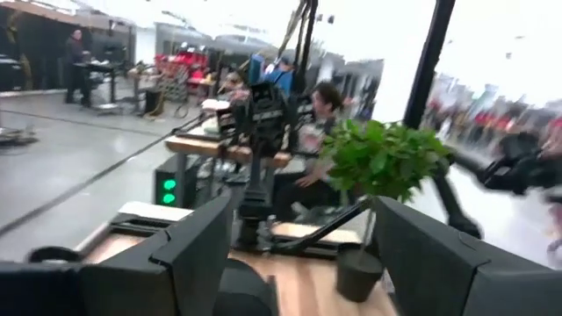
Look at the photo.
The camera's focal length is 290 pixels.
### I'd like the distance from the camera to the spot at pixel (144, 184).
3.15 m

### Is the spot at pixel (194, 182) at less than 5 m from the camera? Return a boolean.
true

### Would you say the spot at pixel (213, 296) lies more than 0.2 m from where the camera is? Return a boolean.
false

### What's the depth of the spot at pixel (263, 245) in this frame?
0.79 m

### Between the spot at pixel (82, 176) and the spot at pixel (134, 219), what's closest to the camera?
the spot at pixel (134, 219)

